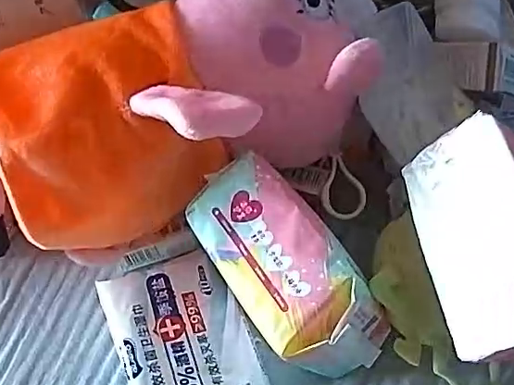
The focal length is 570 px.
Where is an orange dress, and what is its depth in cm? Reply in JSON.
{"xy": [94, 177], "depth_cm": 23.7}
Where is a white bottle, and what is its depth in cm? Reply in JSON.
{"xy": [470, 5], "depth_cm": 30.0}
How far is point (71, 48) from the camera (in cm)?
23.3
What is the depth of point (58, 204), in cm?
24.2
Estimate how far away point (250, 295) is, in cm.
22.4
